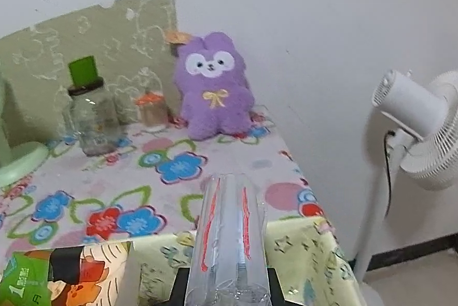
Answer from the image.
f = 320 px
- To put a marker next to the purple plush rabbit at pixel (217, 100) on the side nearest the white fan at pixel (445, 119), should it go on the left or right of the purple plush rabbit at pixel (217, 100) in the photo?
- Right
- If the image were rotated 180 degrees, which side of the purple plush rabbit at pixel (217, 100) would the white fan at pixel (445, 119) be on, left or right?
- Left
